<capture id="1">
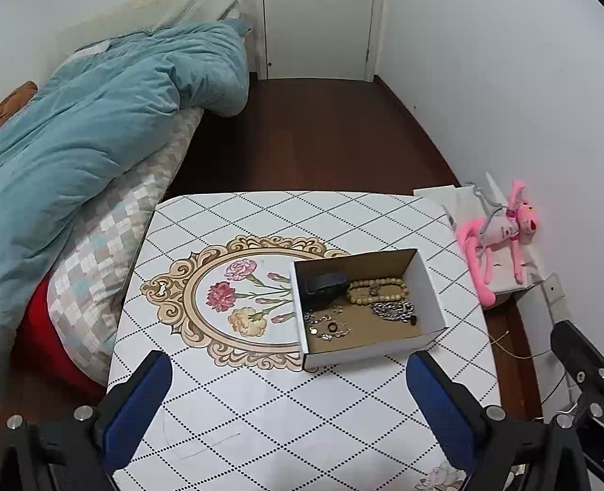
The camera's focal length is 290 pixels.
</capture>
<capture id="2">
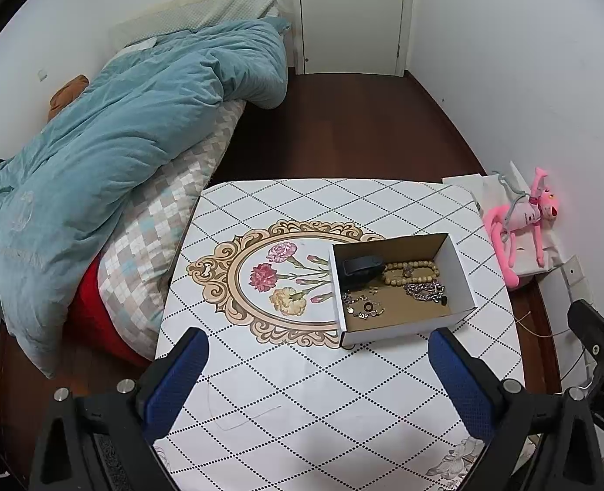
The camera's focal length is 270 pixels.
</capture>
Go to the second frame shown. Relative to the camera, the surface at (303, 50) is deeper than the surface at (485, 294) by 140.7 cm.
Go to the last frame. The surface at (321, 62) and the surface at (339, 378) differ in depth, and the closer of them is the surface at (339, 378).
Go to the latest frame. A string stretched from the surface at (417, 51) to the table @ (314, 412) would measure 229.8 cm.
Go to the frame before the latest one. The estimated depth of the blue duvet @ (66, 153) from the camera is 35.7 cm.
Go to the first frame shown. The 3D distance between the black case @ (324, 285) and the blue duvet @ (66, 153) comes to 49.2 cm.
